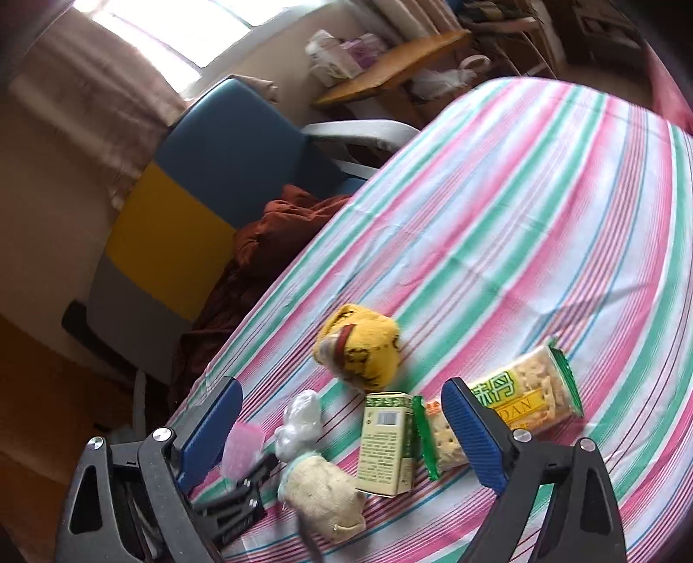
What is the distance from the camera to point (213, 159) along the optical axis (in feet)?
2.18

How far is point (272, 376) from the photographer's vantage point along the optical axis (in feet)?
0.95

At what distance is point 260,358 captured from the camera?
319 millimetres

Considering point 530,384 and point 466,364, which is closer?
point 530,384

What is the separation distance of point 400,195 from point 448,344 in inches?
7.56

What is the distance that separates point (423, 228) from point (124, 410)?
164.5 cm

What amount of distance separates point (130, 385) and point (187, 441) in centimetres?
169.3

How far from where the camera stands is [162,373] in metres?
0.94

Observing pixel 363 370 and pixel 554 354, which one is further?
pixel 363 370

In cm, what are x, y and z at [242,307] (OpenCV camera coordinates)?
(-24.5, 1.3, 62.6)

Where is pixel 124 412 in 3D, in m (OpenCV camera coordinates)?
(-1.206, 0.607, 1.012)

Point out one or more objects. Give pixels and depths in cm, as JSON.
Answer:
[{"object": "roller", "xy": [243, 448], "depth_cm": 22.3}]

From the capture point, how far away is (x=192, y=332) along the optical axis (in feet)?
2.01

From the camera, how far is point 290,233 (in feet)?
1.27

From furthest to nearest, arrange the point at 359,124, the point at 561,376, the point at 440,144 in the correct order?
the point at 359,124, the point at 440,144, the point at 561,376

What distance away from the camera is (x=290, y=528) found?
179 mm

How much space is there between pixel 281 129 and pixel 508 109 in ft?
2.20

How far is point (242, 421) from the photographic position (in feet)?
0.94
